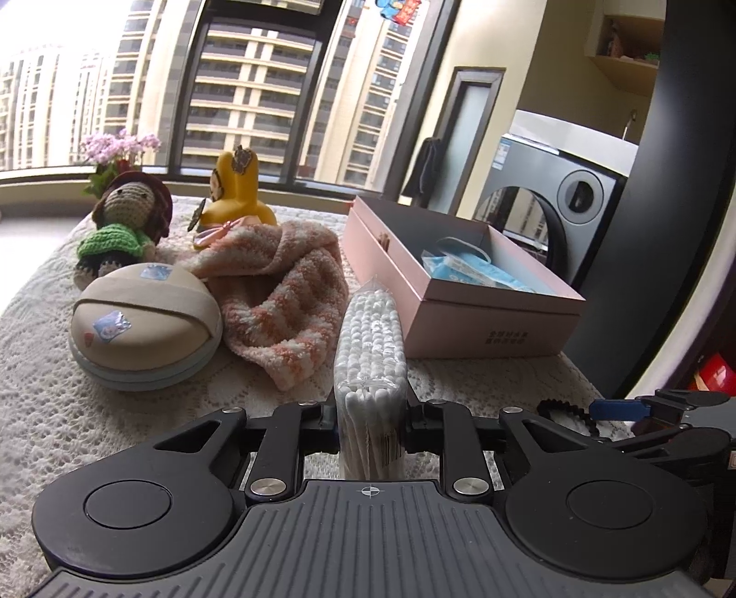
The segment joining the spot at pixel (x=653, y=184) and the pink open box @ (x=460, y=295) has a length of 95.3 cm.
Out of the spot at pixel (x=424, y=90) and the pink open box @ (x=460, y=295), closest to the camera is the pink open box @ (x=460, y=295).
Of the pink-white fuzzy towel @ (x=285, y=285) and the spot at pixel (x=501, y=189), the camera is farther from the spot at pixel (x=501, y=189).
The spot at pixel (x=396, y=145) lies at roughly 201.0 cm from the camera.
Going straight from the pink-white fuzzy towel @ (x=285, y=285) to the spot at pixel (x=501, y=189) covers 120.9 cm.
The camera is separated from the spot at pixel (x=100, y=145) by 110.0 cm.
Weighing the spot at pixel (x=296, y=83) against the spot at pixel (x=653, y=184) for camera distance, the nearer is the spot at pixel (x=653, y=184).
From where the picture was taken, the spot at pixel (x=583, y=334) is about 95.6 cm away.
